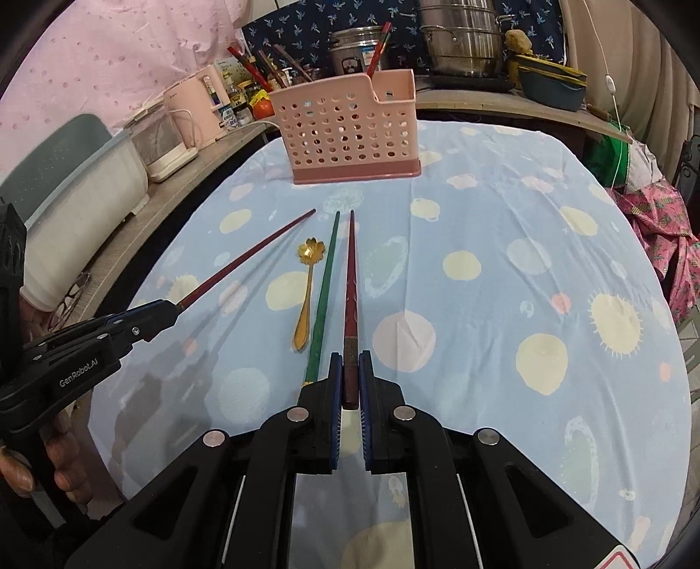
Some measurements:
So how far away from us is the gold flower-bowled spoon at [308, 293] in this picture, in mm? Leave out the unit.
237

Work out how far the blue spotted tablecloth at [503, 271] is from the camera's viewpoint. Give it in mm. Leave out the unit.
206

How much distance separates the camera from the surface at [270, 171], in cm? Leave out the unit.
42.2

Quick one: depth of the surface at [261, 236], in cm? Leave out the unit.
30.7

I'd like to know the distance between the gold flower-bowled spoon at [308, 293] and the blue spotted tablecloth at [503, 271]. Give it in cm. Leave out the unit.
17.2

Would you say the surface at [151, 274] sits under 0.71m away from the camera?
Yes

